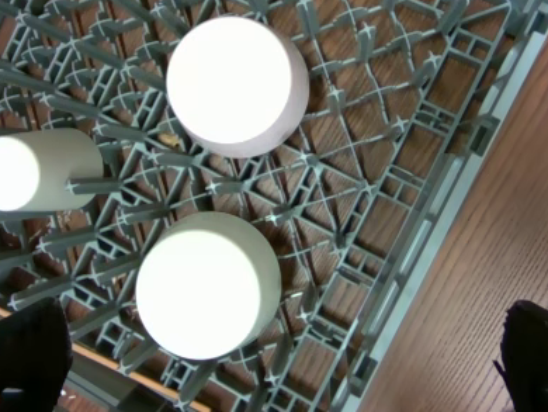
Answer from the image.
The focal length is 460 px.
In which direction and by how much should the end effector translate sideways to align with the wooden stick?

Should be 18.5 centimeters left.

If we only count the gripper's forward direction, how far is the wooden stick from the fingertips?

The wooden stick: 23.4 centimeters.

In the wrist camera, up or down from the end effector centerline, how far is the wooden stick?

A correction of 26.6 centimeters down.

